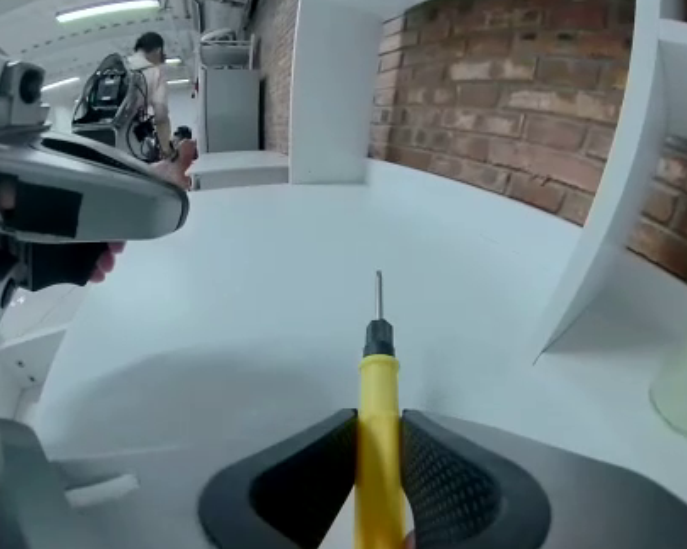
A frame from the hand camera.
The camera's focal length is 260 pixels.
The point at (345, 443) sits 9.4 cm from the camera.
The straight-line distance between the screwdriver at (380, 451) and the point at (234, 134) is 286.4 cm.
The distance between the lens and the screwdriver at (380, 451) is 9.4 cm.
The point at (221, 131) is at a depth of 225.4 cm.
